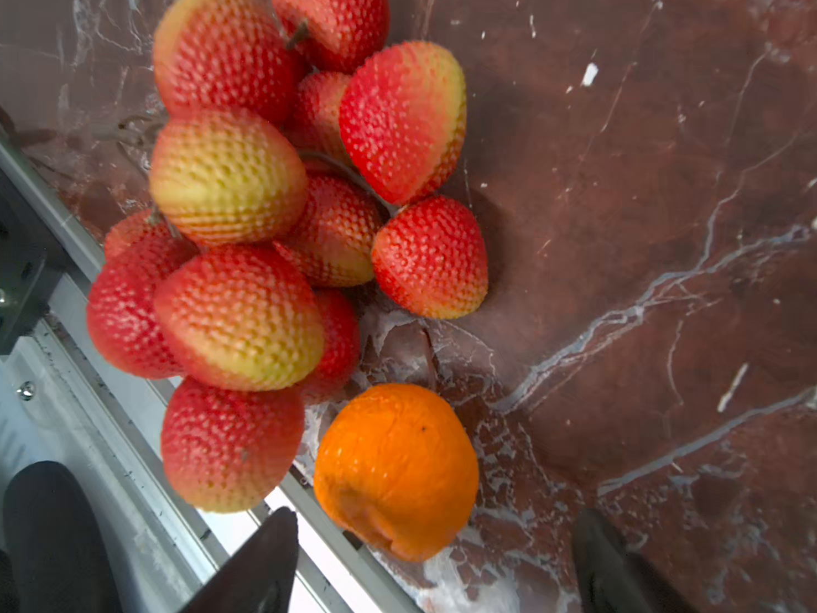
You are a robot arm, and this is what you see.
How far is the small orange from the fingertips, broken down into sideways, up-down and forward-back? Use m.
left: 0.008 m; up: 0.004 m; forward: 0.008 m
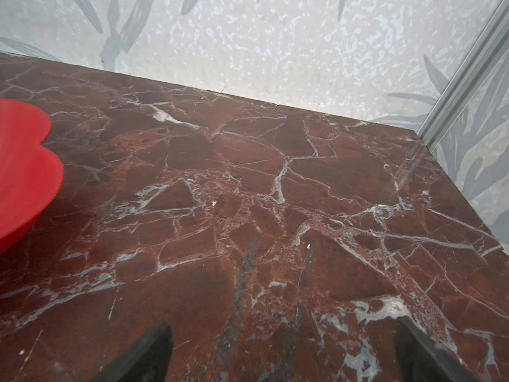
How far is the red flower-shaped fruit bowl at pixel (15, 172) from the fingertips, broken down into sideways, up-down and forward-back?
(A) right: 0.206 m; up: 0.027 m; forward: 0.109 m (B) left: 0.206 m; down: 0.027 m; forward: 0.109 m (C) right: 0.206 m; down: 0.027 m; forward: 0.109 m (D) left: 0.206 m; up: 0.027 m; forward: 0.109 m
(D) left: 0.206 m; up: 0.027 m; forward: 0.109 m
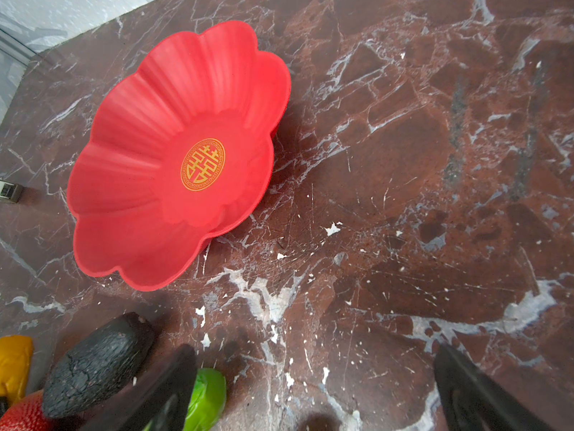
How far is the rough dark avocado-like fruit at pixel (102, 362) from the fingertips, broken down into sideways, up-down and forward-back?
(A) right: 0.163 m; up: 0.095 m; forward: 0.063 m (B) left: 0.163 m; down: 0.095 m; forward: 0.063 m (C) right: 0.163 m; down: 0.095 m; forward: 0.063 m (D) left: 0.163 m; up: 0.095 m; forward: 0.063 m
(B) left: 0.163 m; down: 0.095 m; forward: 0.063 m
